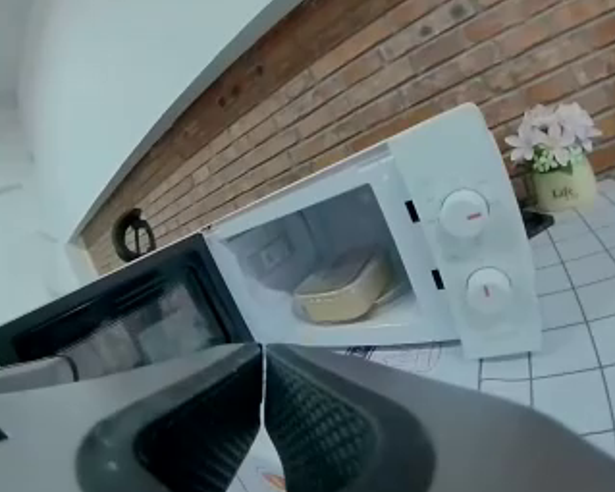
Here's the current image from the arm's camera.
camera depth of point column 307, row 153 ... 32.0 inches
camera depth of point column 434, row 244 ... 10.4 inches
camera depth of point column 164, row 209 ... 51.4 inches
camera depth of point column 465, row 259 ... 10.0 inches
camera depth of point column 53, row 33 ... 42.7 inches
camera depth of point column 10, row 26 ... 45.6 inches
